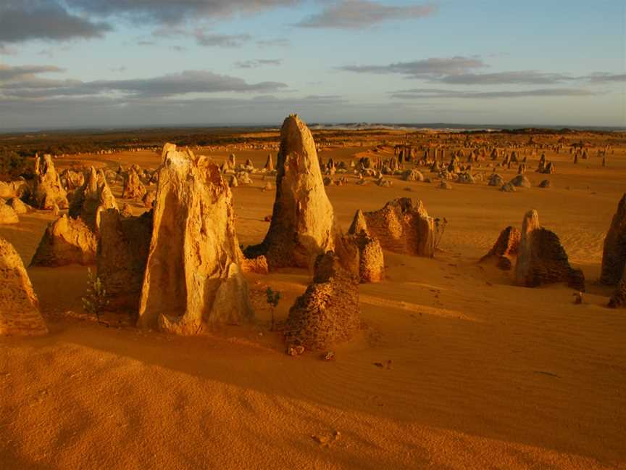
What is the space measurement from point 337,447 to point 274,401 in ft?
2.57

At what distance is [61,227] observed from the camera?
28.0ft

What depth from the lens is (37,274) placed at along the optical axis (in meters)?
7.53

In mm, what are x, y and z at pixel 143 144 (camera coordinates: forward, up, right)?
(72250, 13482, -25393)

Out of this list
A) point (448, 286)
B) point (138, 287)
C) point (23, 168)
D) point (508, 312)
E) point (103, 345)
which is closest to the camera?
point (103, 345)

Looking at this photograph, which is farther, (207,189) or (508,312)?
(508,312)

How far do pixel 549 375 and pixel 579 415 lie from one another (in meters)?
0.73

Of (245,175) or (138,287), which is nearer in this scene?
(138,287)

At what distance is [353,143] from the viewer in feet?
218

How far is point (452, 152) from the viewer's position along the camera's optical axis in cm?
5103

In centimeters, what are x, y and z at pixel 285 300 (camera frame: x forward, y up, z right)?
(683, -93, -38)

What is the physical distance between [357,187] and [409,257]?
1788 centimetres

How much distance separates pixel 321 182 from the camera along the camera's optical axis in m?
9.00

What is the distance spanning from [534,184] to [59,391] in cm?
3254

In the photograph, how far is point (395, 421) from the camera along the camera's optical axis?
4.10 m

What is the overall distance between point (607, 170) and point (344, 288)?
134 ft

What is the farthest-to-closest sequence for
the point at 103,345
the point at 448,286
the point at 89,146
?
the point at 89,146
the point at 448,286
the point at 103,345

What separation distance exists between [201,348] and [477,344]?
3.21 m

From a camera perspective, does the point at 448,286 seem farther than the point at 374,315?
Yes

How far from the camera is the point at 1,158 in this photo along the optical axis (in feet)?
95.5

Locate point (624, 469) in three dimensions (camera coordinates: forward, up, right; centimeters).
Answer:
(353, -171, 227)

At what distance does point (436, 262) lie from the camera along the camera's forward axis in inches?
452

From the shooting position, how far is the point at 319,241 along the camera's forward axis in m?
8.98
